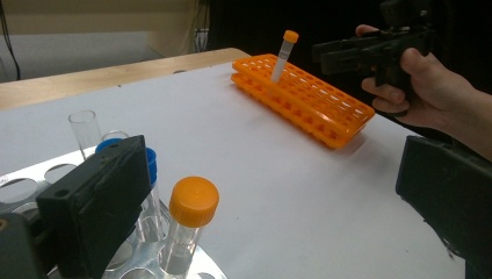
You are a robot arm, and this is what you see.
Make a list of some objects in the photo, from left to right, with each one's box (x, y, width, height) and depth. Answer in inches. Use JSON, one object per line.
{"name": "clear glass test tube", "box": [68, 110, 33, 50], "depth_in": 6.1}
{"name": "orange-capped tube", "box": [159, 177, 60, 102], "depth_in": 4.1}
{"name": "orange plastic tube rack", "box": [231, 53, 144, 96], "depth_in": 15.2}
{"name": "orange-capped tube", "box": [270, 30, 28, 53], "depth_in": 14.7}

